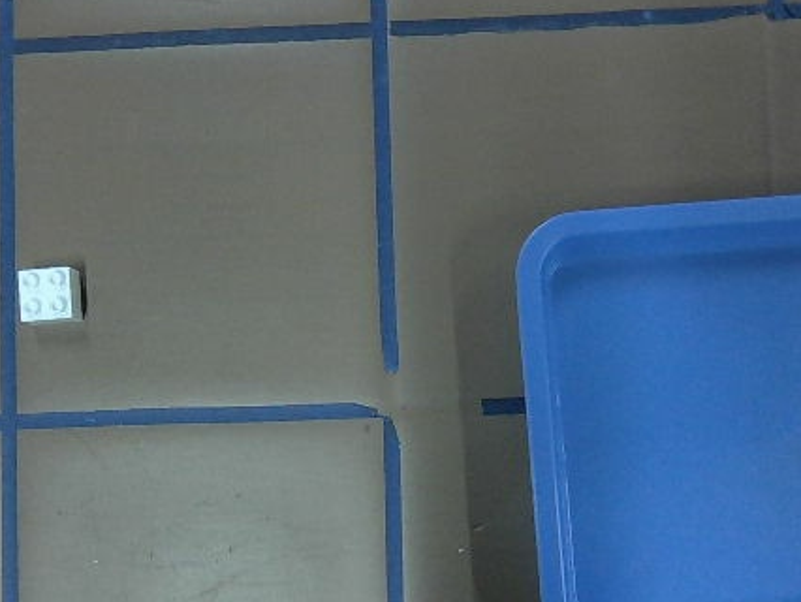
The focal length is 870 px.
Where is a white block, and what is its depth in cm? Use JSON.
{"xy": [49, 290], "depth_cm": 54.5}
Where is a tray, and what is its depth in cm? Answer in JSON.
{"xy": [739, 364], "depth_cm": 53.0}
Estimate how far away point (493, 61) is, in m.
0.547
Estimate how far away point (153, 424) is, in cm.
54.6
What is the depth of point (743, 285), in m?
0.532
